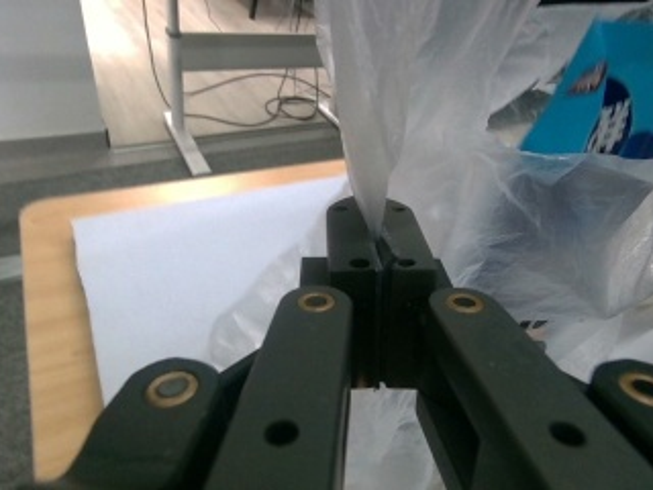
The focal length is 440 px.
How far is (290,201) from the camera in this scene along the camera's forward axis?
1.580ft

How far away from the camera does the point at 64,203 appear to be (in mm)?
447

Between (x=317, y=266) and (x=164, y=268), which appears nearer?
(x=317, y=266)

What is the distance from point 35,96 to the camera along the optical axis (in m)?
1.434

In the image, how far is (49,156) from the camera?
1549 mm

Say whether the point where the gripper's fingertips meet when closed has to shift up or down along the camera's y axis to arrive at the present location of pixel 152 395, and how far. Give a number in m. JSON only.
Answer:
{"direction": "down", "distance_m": 0.025}

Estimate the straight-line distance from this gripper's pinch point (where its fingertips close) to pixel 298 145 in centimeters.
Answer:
187.4

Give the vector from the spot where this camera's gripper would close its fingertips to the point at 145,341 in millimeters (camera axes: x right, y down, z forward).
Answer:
(-137, 75, 214)

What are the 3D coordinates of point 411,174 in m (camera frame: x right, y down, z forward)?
(0.027, -0.022, 0.139)

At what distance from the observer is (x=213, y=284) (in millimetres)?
373

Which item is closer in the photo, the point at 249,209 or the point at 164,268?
the point at 164,268

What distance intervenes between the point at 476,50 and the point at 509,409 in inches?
4.55

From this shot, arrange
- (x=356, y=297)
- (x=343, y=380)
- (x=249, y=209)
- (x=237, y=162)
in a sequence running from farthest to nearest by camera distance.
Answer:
1. (x=237, y=162)
2. (x=249, y=209)
3. (x=356, y=297)
4. (x=343, y=380)

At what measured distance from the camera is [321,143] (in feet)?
6.511

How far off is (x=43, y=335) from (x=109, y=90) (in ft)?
6.512

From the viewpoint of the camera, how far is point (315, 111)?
2.231 meters

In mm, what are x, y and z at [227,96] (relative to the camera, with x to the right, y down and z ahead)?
(-483, -724, 2172)

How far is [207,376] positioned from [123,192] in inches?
18.26

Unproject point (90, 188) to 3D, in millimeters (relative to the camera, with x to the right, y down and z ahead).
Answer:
(-771, -184, 1458)

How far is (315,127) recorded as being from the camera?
6.859 ft

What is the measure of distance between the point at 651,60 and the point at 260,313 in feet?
0.924

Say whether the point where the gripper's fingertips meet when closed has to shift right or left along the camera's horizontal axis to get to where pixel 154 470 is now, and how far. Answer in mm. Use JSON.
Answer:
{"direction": "left", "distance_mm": 25}

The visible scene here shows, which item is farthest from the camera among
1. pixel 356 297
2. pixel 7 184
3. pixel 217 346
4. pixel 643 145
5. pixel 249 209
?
pixel 7 184

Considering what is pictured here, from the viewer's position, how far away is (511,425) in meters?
0.051

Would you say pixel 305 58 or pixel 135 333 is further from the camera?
pixel 305 58

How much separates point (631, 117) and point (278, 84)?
7.746 ft

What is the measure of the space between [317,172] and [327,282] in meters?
0.474
